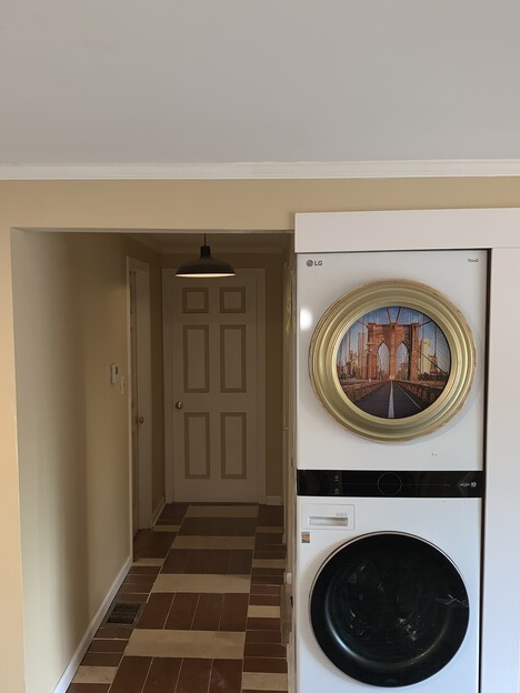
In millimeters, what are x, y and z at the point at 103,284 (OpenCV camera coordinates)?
(-878, -344, 3904)

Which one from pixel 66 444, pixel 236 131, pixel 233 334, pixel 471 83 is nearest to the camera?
pixel 471 83

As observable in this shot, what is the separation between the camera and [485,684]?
8.42 feet

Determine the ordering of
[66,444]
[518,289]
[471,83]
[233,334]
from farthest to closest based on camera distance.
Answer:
[233,334] → [66,444] → [518,289] → [471,83]

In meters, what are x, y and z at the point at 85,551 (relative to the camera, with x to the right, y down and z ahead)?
(-0.90, 1.05, 3.48)

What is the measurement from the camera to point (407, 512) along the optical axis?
2564mm

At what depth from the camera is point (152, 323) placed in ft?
18.3

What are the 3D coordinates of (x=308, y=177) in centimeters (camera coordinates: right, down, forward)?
(17, -60, 255)

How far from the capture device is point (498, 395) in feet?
8.31

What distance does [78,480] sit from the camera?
3378 millimetres

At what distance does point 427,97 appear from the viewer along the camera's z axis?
5.86ft

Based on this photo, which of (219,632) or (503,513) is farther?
(219,632)

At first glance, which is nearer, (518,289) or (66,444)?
(518,289)

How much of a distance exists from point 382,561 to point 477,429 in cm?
60

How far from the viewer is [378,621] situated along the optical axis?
2.57 meters

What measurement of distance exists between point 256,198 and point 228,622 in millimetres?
2423

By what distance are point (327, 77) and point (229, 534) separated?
169 inches

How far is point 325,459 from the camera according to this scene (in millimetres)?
2570

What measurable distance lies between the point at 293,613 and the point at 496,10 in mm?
2266

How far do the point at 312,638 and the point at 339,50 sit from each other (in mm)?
2028

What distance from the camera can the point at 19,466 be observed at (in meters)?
2.59

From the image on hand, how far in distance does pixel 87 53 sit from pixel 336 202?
1268 millimetres
